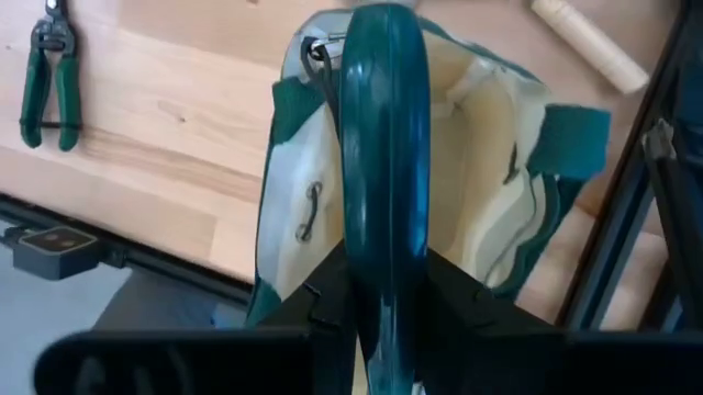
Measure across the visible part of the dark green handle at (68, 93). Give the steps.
Physical size ≈ 8.3 cm
Endpoints: (66, 57), (71, 148)
Apparent size = √((71 − 66)² + (148 − 57)²) = 91 px
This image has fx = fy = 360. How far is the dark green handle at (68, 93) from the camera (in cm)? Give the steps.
Depth = focal length × physical size ÷ apparent size = 360 × 8.3 ÷ 91 = 32.8 cm
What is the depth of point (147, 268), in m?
0.34
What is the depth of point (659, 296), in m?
0.26
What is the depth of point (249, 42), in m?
0.30
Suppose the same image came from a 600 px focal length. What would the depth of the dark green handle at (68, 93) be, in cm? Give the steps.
Depth = focal length × physical size ÷ apparent size = 600 × 8.3 ÷ 91 = 54.7 cm
